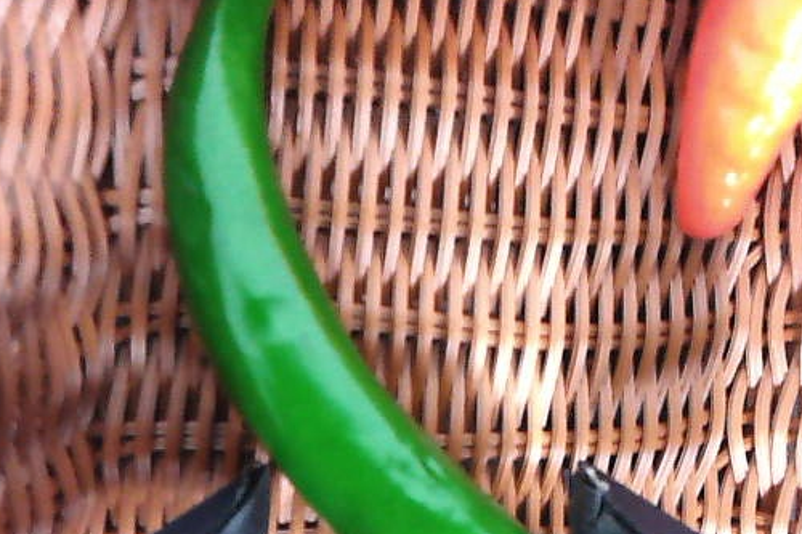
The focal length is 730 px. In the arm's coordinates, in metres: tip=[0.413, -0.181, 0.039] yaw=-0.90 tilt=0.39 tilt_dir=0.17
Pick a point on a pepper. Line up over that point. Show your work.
Pepper: at (329, 422)
Spot straight below the gripper: (422, 488)
Offset right in the image ≈ -0.018 m
Offset up in the image ≈ 0.014 m
Image right, in the arm's axes = (cos(yaw), sin(yaw)) = (cos(-0.90), sin(-0.90)) = (0.622, -0.783)
Image up, in the arm's axes = (-sin(yaw), cos(yaw)) = (0.783, 0.622)
Move = offset right * image right + offset up * image up = -0.018 * (0.622, -0.783) + 0.014 * (0.783, 0.622) = (0.000, 0.023) m
Goal = tip + move = (0.413, -0.181) + (0.000, 0.023) = (0.413, -0.158) m
Distance to move = sqrt(0.000^2 + 0.023^2) = 0.023 m
Lined up already (within 0.02 m)? 0.023 >= 0.02, so no
